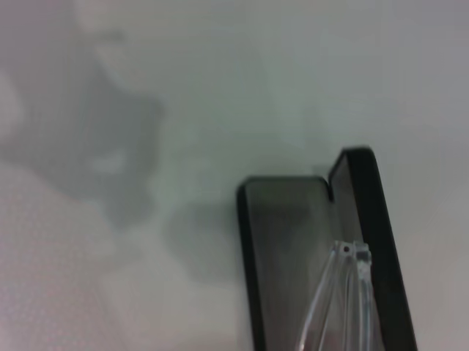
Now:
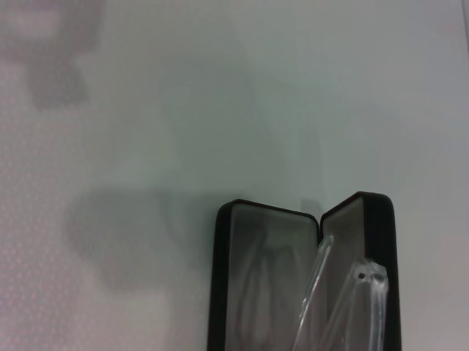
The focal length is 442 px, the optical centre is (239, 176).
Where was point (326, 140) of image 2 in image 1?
[337, 114]
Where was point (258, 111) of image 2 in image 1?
[269, 102]
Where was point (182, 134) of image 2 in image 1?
[207, 134]
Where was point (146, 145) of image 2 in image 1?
[179, 149]
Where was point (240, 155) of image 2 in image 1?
[259, 142]
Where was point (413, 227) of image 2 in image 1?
[436, 176]
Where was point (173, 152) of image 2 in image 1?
[202, 150]
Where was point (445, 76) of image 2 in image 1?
[453, 29]
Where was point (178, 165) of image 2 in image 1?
[208, 160]
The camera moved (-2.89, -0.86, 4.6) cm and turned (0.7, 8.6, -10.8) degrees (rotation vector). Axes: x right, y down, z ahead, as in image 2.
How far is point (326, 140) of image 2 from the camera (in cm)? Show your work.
Match in image 1: (337, 114)
Lens distortion: small
Corrected for the turn = (337, 114) rotated by (-0.7, -8.6, 10.8) degrees = (278, 134)
Disparity in x = 278 − 326 = -48 px
Pixels from centre = 278 − 239 = 39 px
Depth = (focal length × move right − pixels from centre × move ahead) ÷ disparity = (442 × (-2.89) − 39 × 4.6) ÷ (-48) = (-1277.38 − 179.4) ÷ (-48) = -1456.78 ÷ (-48) = 30.3 cm
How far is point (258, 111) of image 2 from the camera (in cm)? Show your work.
Match in image 1: (269, 102)
Lens distortion: small
Corrected for the turn = (269, 102) rotated by (-0.7, -8.6, 10.8) degrees = (216, 108)
Disparity in x = 216 − 258 = -42 px
Pixels from centre = 216 − 239 = -23 px
Depth = (focal length × move right − pixels from centre × move ahead) ÷ disparity = (442 × (-2.89) − (-23) × 4.6) ÷ (-42) = (-1277.38 − (-105.8)) ÷ (-42) = -1171.58 ÷ (-42) = 27.9 cm
